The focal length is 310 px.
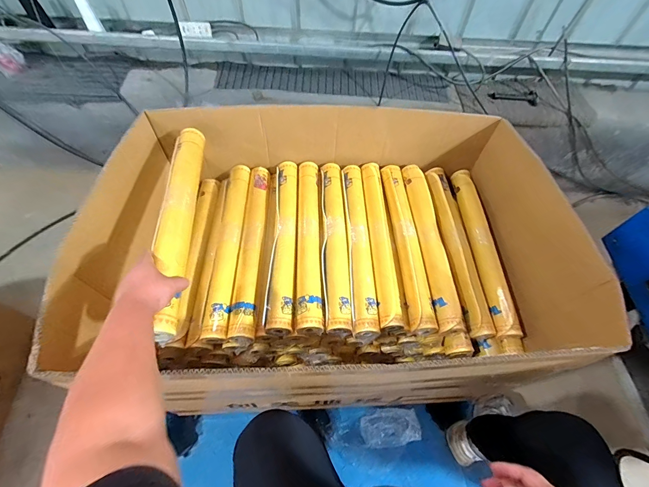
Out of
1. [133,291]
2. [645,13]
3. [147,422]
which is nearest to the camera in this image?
[147,422]

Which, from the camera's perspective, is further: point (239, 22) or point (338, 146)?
point (239, 22)

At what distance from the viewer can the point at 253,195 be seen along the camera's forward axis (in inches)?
33.87

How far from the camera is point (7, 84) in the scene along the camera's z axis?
1216 millimetres

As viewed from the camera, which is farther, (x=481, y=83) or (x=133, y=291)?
(x=481, y=83)

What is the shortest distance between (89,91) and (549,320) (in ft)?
5.698

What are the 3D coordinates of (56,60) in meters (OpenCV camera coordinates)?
(-1.048, -0.718, 1.240)

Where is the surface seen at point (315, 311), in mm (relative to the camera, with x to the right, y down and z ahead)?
(-20, 148, 683)

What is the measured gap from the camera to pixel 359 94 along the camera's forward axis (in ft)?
4.102

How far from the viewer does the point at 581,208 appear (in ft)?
5.400

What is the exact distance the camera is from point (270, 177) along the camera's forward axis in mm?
943

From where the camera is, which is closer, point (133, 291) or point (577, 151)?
point (133, 291)

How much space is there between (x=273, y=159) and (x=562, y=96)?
1.176 meters

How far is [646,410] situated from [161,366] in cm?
118.0

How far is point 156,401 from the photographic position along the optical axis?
1.058 ft

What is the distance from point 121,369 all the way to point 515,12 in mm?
1570

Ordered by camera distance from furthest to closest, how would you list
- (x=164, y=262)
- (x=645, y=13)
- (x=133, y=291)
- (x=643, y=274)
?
(x=645, y=13), (x=643, y=274), (x=164, y=262), (x=133, y=291)

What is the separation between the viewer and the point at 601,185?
1.531 m

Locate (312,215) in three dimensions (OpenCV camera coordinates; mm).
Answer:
(-32, -75, 830)

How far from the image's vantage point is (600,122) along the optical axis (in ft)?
4.031

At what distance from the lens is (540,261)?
728mm

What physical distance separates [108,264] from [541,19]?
162.6 cm

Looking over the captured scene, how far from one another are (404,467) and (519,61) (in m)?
1.435
